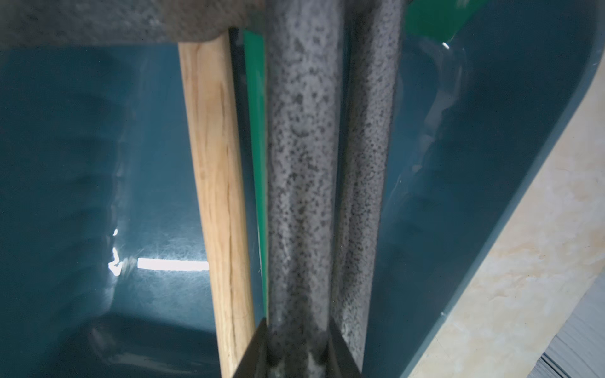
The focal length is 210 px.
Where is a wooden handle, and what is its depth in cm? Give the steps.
Location: (216, 196)
Opposite edges: (199, 209), (245, 204)
Span in pixels = √((245 − 199)² + (209 − 204)²) = 46 px
Actual span ≈ 2.4 cm
Depth = focal length × actual span / span in pixels = 210 × 2.4 / 46 = 11.0 cm
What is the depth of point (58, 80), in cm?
9.5
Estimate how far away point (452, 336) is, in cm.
26.3
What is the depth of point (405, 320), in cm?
16.0
